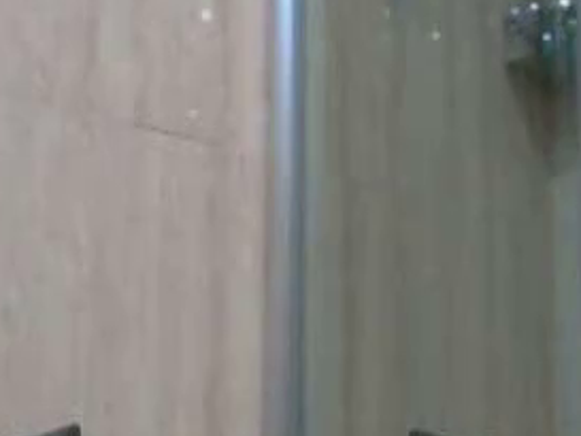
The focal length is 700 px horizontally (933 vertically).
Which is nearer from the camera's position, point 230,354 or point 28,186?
point 28,186

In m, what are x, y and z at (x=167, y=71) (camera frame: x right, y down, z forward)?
(-0.148, -0.131, 0.811)

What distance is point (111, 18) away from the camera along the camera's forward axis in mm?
758

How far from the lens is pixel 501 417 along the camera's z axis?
1013 mm

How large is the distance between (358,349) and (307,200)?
0.585ft

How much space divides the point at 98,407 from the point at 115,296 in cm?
9.1

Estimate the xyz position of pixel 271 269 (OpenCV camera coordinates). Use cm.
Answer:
(-2.7, 4.9, 90.1)

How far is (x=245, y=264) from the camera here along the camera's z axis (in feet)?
2.897

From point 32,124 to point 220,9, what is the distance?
28.9 cm

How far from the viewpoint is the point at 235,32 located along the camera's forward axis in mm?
892

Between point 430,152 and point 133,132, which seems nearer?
point 133,132

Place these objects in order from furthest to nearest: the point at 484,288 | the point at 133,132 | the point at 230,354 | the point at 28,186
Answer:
the point at 484,288 → the point at 230,354 → the point at 133,132 → the point at 28,186

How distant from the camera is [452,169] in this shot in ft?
3.129

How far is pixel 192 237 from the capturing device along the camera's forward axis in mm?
825

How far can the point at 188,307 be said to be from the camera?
0.814 meters

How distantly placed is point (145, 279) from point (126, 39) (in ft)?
0.675

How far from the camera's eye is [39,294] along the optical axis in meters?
0.678

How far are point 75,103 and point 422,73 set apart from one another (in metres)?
0.487

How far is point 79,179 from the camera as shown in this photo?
28.25 inches

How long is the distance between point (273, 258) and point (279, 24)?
235mm

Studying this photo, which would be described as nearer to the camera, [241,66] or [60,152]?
[60,152]

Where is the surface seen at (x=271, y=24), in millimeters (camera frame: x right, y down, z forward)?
(-28, -196, 932)

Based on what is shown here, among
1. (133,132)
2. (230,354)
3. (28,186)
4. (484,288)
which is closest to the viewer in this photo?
(28,186)
